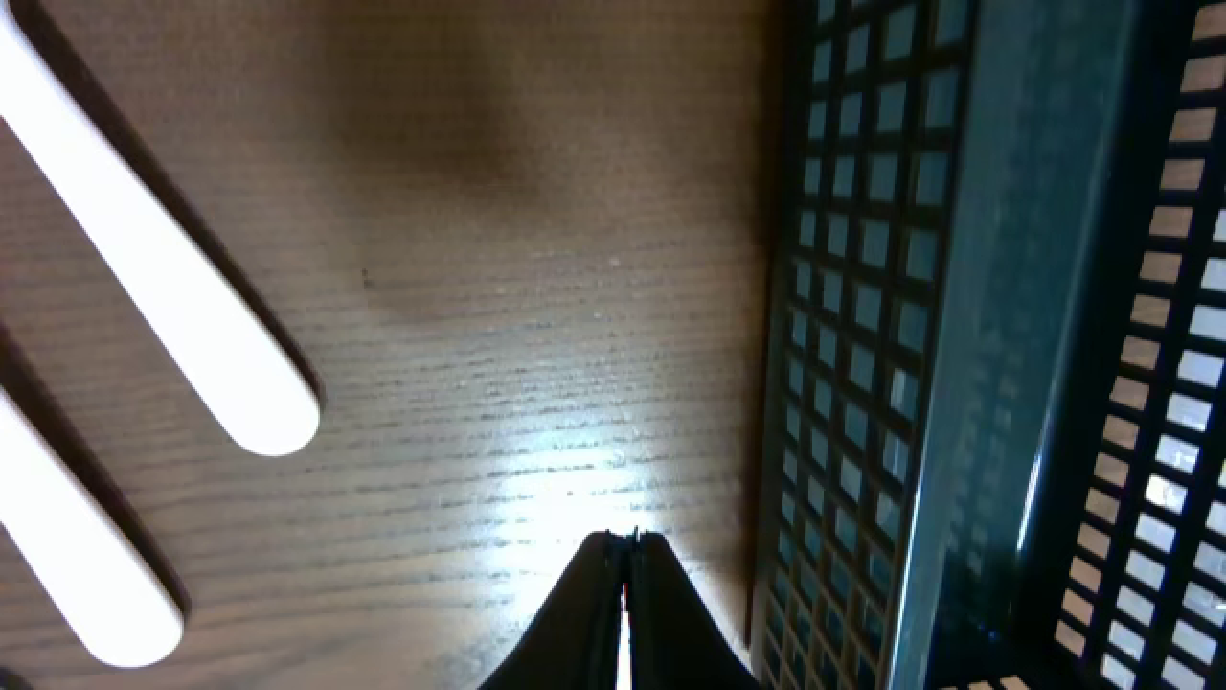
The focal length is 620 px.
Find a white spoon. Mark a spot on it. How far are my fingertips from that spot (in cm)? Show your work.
Where the fingertips would meet: pixel (612, 566), depth ≈ 9.5 cm
White spoon: pixel (227, 353), depth ≈ 14.7 cm
Forward = object depth - fingertip depth = 14.7 - 9.5 = 5.2 cm
Right of the fingertips ≈ -9.2 cm
Down from the fingertips ≈ -3.2 cm
Distance = sqrt(forward^2 + right^2 + down^2) = sqrt(5.2^2 + (-9.2)^2 + (-3.2)^2) = 11.0 cm
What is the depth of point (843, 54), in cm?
12.9
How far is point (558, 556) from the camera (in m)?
0.18
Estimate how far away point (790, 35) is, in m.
0.15
